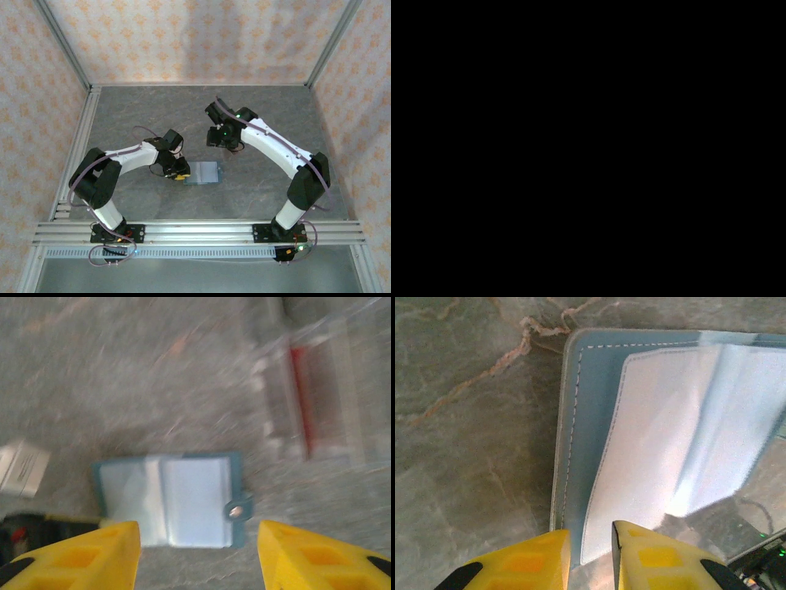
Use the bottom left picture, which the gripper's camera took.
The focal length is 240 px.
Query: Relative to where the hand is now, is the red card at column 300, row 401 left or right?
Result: right
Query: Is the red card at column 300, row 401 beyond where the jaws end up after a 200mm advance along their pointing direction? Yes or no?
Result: no
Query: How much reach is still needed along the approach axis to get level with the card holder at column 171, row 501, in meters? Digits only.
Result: 0.13
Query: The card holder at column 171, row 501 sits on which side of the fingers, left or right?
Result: left
